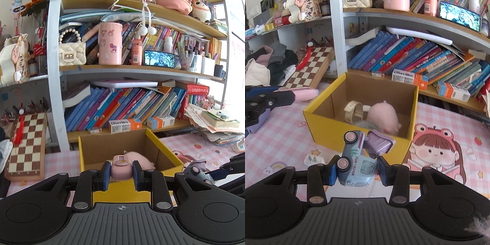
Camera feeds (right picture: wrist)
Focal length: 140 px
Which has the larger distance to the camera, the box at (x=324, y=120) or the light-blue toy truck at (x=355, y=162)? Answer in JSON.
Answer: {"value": "box"}
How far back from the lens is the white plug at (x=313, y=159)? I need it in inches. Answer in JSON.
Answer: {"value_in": 11.2}
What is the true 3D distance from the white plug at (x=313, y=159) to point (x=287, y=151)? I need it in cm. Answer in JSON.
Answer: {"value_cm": 13.0}
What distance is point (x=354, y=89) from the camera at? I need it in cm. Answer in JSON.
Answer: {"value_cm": 46.9}
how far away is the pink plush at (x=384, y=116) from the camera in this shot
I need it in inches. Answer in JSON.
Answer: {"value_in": 14.2}
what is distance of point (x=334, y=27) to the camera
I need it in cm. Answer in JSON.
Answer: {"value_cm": 42.6}
